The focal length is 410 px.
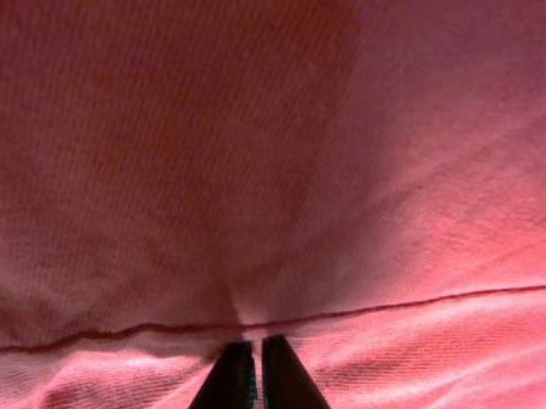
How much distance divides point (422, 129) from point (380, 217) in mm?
20

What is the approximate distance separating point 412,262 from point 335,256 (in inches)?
0.73

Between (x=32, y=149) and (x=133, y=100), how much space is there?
0.73 inches

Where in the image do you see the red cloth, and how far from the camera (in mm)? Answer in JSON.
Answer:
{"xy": [229, 134], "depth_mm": 69}

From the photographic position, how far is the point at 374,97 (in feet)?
0.234

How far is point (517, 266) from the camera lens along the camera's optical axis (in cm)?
10.2

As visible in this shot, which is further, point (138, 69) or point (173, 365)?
point (173, 365)

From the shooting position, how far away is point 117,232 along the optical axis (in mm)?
74

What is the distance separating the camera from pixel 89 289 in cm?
8.0

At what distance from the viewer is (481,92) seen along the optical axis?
2.93 inches

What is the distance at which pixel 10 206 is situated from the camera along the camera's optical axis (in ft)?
0.221

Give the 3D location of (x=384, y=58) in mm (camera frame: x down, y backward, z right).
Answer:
(-24, -67, 18)

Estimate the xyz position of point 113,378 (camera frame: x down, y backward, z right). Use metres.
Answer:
(0.042, -0.095, -0.038)

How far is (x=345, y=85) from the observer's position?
0.069m

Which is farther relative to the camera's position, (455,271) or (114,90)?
(455,271)

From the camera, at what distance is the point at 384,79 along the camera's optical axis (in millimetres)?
70

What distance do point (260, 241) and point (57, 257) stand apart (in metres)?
0.039
